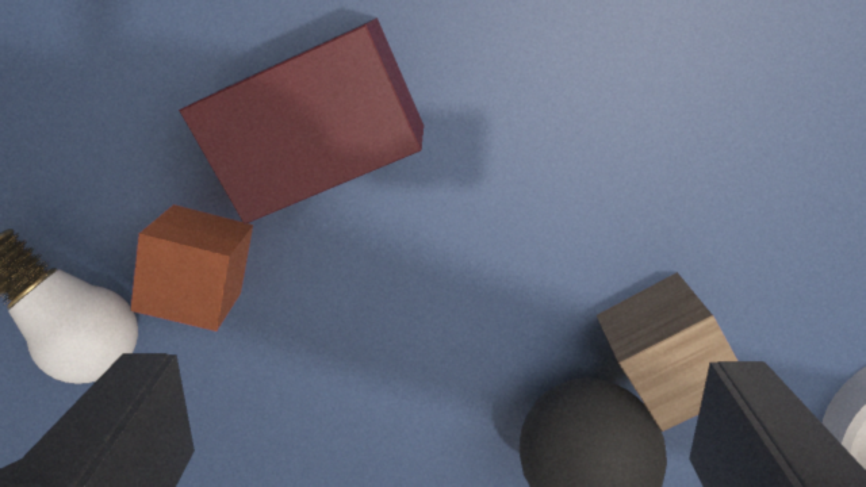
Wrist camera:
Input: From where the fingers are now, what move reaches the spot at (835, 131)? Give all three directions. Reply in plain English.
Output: Head 16.8 centimetres to the right, 1.3 centimetres up and 17.2 centimetres forward.
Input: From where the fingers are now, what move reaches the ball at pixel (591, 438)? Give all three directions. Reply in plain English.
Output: Head 6.3 centimetres to the right, 10.4 centimetres down and 11.3 centimetres forward.
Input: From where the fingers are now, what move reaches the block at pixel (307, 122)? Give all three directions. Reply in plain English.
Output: Head 4.8 centimetres to the left, 2.7 centimetres up and 12.4 centimetres forward.
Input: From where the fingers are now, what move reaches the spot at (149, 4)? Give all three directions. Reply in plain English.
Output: Head 11.8 centimetres to the left, 6.4 centimetres up and 16.9 centimetres forward.
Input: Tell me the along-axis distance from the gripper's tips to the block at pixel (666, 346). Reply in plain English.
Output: That'd be 12.7 centimetres.
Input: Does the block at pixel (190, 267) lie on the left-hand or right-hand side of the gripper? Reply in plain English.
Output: Left, I think.
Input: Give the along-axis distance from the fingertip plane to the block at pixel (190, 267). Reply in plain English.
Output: The block at pixel (190, 267) is 13.1 centimetres ahead.
